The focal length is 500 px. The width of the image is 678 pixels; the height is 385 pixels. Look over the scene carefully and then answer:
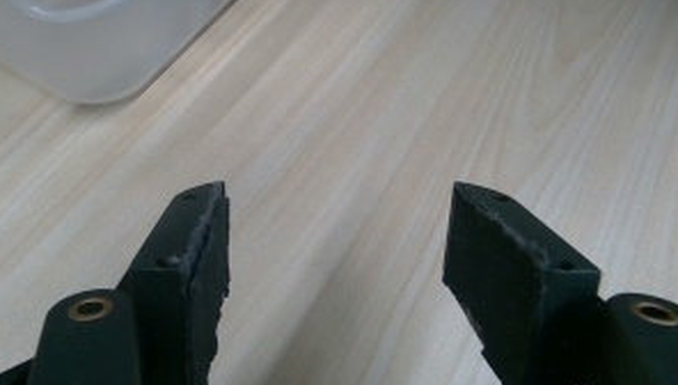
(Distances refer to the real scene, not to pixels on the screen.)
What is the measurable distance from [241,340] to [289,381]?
18 millimetres

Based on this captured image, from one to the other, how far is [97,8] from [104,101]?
0.167ft

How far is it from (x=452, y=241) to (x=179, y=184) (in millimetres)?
101

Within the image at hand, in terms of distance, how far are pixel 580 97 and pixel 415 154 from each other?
0.083 m

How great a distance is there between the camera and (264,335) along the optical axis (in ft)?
0.485

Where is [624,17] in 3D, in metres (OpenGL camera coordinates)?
(0.136, 0.084, -0.250)

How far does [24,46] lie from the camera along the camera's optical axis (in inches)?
5.50

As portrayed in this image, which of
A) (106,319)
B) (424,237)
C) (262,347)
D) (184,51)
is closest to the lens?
(106,319)

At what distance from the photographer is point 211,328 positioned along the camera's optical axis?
0.271 feet

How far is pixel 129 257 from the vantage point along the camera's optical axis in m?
0.151

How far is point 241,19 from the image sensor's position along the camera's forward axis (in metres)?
0.207

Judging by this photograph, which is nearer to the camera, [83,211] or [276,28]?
[83,211]

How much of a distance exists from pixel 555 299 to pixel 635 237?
13.8cm

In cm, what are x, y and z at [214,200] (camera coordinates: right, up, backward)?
(-2.3, -0.1, -9.1)

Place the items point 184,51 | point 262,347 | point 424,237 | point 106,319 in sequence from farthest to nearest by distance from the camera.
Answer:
point 184,51, point 424,237, point 262,347, point 106,319

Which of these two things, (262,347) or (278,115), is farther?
(278,115)

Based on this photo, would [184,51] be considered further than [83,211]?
Yes

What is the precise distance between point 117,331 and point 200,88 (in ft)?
0.464

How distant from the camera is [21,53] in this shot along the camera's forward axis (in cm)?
14.7

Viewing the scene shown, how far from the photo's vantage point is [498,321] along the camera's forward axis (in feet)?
0.282

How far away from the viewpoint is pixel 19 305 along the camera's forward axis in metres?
0.138

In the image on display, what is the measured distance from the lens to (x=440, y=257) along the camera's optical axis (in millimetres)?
171

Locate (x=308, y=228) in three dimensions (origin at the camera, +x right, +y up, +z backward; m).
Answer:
(-0.011, -0.012, -0.167)
